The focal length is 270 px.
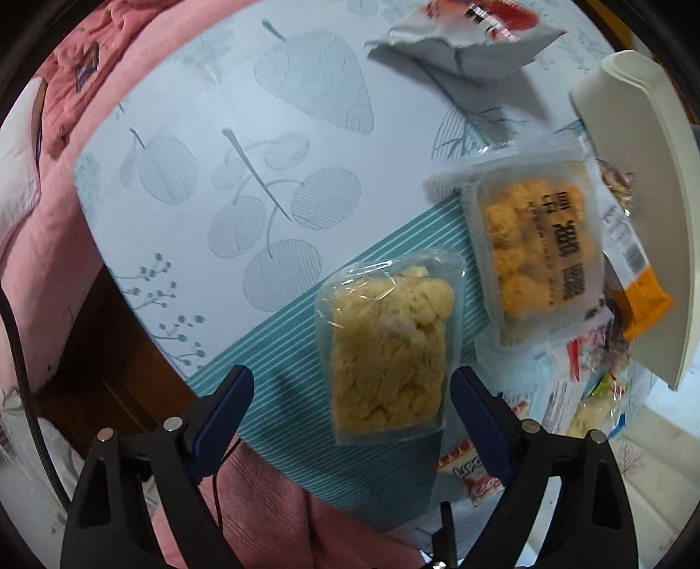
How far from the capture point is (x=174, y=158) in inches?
4.56

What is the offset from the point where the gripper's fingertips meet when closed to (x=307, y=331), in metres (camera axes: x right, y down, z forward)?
(-0.021, -0.017, 0.009)

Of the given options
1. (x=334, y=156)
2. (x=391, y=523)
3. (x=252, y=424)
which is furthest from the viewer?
(x=391, y=523)

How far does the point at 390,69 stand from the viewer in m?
0.114

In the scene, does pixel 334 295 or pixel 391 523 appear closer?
pixel 334 295

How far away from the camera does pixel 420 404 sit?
0.125 metres

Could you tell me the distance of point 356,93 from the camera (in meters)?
0.117

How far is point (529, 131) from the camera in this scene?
0.406ft

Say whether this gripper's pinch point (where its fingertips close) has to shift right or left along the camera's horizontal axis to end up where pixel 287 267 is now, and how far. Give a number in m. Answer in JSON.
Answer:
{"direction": "left", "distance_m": 0.031}

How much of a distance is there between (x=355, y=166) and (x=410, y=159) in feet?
0.096

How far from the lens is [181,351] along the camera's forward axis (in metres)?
0.138

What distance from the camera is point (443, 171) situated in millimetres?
128

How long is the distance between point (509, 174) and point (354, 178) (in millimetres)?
80

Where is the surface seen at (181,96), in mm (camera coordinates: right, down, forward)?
(-104, -123, 107)

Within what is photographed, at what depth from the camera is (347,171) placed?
0.125 m

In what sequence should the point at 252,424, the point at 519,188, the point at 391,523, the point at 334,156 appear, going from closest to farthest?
1. the point at 519,188
2. the point at 334,156
3. the point at 252,424
4. the point at 391,523

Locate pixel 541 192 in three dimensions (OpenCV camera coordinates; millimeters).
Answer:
(95, -51, 100)

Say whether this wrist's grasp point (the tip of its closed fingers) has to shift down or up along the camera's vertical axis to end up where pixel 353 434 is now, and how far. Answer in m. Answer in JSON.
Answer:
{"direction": "down", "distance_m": 0.038}

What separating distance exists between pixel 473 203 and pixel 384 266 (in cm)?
5.4

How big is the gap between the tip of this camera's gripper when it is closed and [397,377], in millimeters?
25

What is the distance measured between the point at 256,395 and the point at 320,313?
0.064m

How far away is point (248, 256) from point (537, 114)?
213 millimetres

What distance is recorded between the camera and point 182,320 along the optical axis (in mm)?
135

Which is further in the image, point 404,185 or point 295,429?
point 295,429

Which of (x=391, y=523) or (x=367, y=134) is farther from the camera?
(x=391, y=523)

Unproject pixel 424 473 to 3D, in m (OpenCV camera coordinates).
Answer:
(0.057, 0.135, 0.169)

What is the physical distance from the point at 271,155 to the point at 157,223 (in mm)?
77
